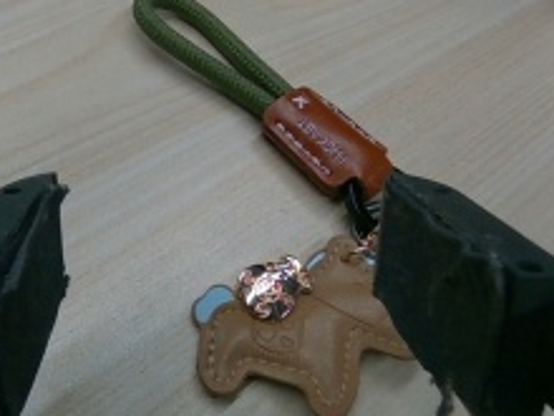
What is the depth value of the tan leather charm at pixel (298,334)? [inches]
5 in or so.
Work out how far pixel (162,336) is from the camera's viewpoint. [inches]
About 5 in.
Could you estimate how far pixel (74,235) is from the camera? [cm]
That's 14 cm.
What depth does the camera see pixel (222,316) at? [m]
The camera is 0.13 m from pixel (222,316).
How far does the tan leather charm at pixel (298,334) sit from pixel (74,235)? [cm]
That's roughly 6 cm.
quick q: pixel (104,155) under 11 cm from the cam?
no
